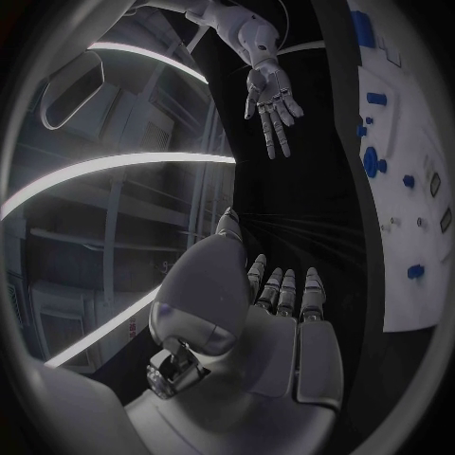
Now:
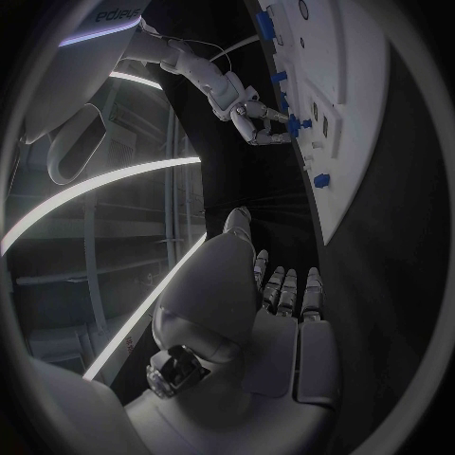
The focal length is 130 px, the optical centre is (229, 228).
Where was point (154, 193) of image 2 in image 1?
[184, 184]
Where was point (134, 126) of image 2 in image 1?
[172, 113]
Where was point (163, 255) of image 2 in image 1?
[182, 246]
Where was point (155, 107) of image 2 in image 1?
[196, 99]
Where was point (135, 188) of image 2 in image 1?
[165, 173]
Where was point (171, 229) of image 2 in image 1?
[194, 223]
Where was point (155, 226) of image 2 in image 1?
[180, 216]
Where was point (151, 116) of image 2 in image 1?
[190, 106]
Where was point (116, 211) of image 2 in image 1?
[142, 192]
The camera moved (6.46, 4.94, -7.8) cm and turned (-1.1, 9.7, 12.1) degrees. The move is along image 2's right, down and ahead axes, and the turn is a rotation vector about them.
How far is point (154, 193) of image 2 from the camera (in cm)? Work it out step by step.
In image 1: (184, 184)
Lens distortion: too large to triangulate
Estimated depth ≈ 222.1 cm
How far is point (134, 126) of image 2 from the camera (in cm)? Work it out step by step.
In image 1: (172, 113)
Lens distortion: too large to triangulate
Estimated depth ≈ 185.8 cm
